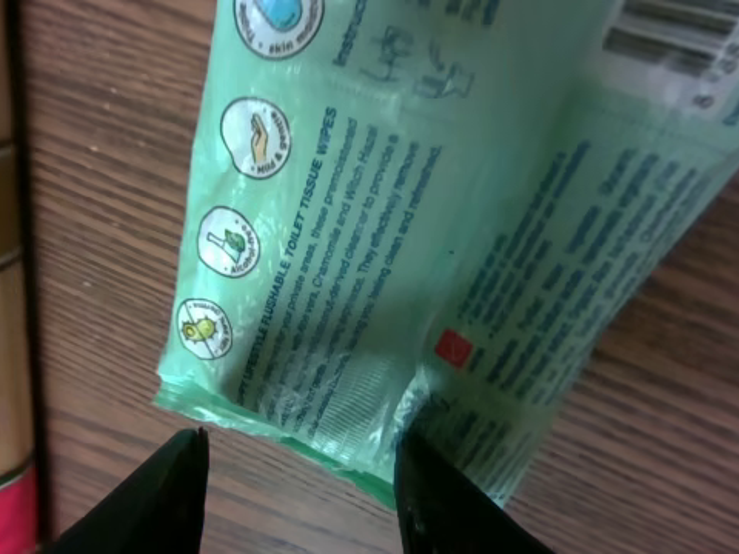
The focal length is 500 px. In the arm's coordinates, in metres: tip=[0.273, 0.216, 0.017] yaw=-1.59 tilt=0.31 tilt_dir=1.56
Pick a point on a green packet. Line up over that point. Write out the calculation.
Green packet: pixel (465, 154)
Spot straight below the gripper: (310, 436)
Error right in the picture ≈ 0.022 m
Error up in the picture ≈ 0.055 m
Picture right, in the arm's axes = (cos(yaw), sin(yaw)) = (cos(-1.59), sin(-1.59)) = (-0.019, -1.000)
Picture up, in the arm's axes = (-sin(yaw), cos(yaw)) = (1.000, -0.019)
Move = error right × picture right + error up × picture up = 0.022 × (-0.019, -1.000) + 0.055 × (1.000, -0.019) = (0.055, -0.023) m
New position = tip + move = (0.273, 0.216) + (0.055, -0.023) = (0.328, 0.193) m
Distance to move = √(0.055² + (-0.023)²) = 0.060 m
Already lined up (within 0.02 m)? 0.060 ≥ 0.02, so no
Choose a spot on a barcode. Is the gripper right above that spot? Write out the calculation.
Barcode: pixel (670, 33)
Spot straight below the gripper: (310, 436)
Error right in the picture ≈ 0.048 m
Error up in the picture ≈ 0.073 m
Picture right, in the arm's axes = (cos(yaw), sin(yaw)) = (cos(-1.59), sin(-1.59)) = (-0.019, -1.000)
Picture up, in the arm's axes = (-sin(yaw), cos(yaw)) = (1.000, -0.019)
Move = error right × picture right + error up × picture up = 0.048 × (-0.019, -1.000) + 0.073 × (1.000, -0.019) = (0.072, -0.049) m
New position = tip + move = (0.273, 0.216) + (0.072, -0.049) = (0.345, 0.167) m
Distance to move = √(0.072² + (-0.049)²) = 0.087 m
Lined up (within 0.02 m)? 0.087 ≥ 0.02, so no
